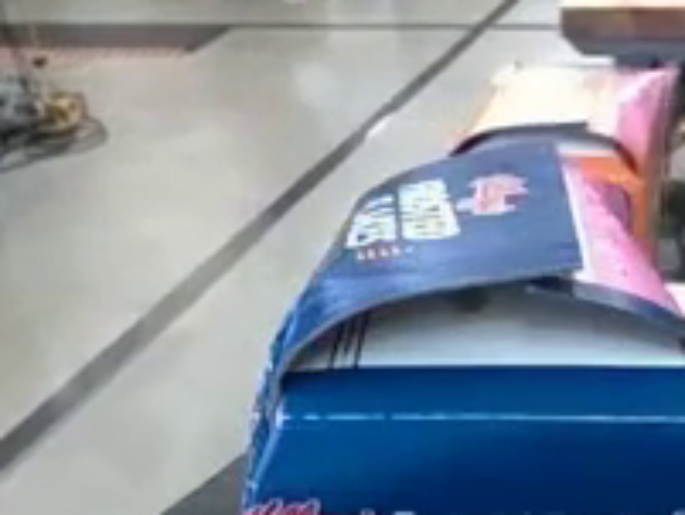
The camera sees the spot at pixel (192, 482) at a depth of 207.1 cm.
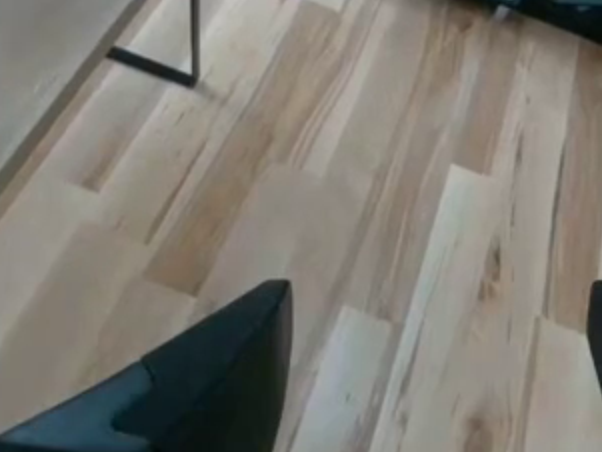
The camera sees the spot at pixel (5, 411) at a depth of 38.6 cm.
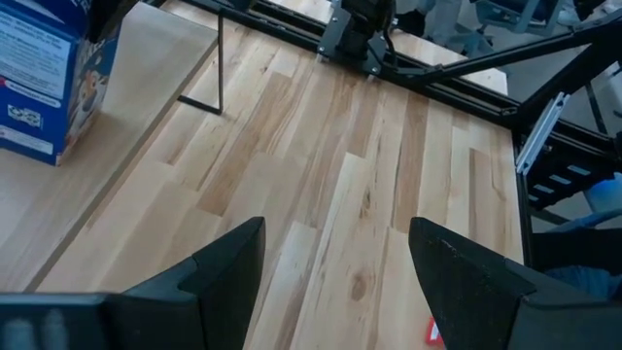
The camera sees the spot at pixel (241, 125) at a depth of 49.0 cm.
